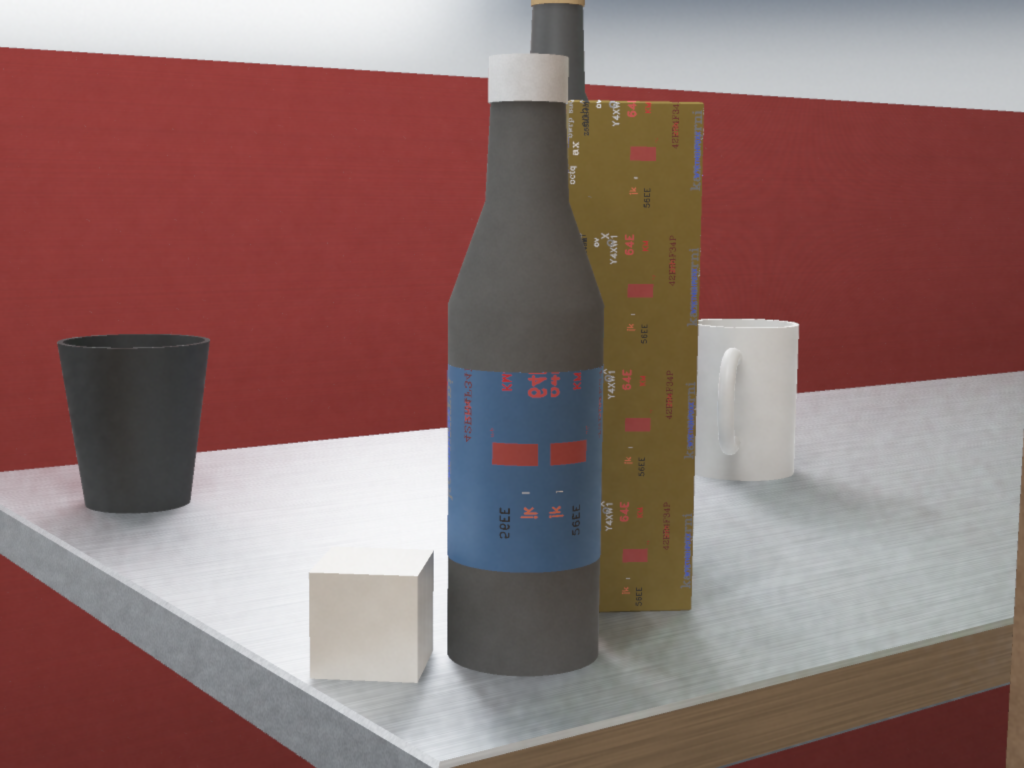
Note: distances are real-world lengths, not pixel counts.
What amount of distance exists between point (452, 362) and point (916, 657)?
226mm

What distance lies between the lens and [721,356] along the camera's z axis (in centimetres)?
93.9

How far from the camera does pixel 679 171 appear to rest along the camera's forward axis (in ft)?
2.040

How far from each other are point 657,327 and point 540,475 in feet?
0.368

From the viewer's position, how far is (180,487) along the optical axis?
0.846 metres

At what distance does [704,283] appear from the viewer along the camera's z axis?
1598mm

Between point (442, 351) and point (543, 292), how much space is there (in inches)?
34.44

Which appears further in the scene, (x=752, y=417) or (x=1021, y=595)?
(x=752, y=417)

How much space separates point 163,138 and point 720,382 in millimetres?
566

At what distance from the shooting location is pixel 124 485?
0.828 meters

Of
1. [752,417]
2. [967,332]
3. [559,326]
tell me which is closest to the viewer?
[559,326]

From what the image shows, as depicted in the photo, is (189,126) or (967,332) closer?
(189,126)

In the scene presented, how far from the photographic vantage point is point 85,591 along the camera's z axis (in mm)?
737

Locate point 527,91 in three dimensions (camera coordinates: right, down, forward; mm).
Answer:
(6, -107, 544)

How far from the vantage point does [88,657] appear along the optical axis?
4.075ft

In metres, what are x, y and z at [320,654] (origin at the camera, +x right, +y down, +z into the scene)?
(-0.071, 0.101, 0.551)

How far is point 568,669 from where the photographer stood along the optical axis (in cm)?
56.2
